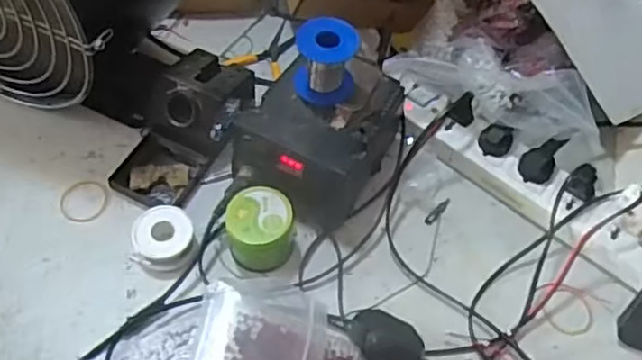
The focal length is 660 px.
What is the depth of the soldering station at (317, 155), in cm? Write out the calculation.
Endpoints: (384, 74), (297, 218)
Physical span ~ 16.1 cm
Apparent span = sqrt((384 - 297)**2 + (218 - 74)**2) = 168 px
Depth = focal length * physical span / apparent span = 660 * 16.1 / 168 = 63.3 cm
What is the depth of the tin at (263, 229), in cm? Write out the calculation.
Endpoints: (259, 185), (259, 272)
Physical span ~ 7.7 cm
Apparent span = 272 - 185 = 87 px
Depth = focal length * physical span / apparent span = 660 * 7.7 / 87 = 58.4 cm
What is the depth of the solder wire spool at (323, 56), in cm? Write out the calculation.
Endpoints: (326, 16), (326, 107)
Physical span ~ 8.0 cm
Apparent span = 107 - 16 = 91 px
Depth = focal length * physical span / apparent span = 660 * 8.0 / 91 = 58.0 cm
